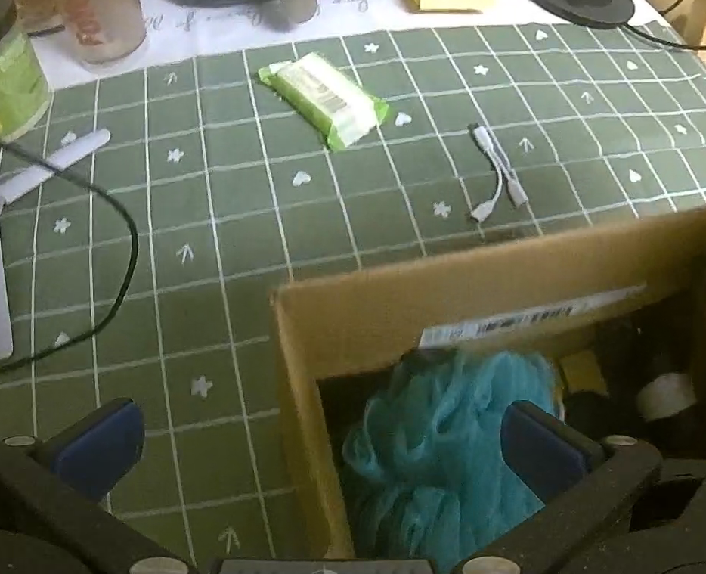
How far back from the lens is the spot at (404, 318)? 228 mm
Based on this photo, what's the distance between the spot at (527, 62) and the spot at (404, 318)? 393 mm
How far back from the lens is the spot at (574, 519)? 71 mm
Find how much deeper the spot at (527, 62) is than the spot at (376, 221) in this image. 99 mm
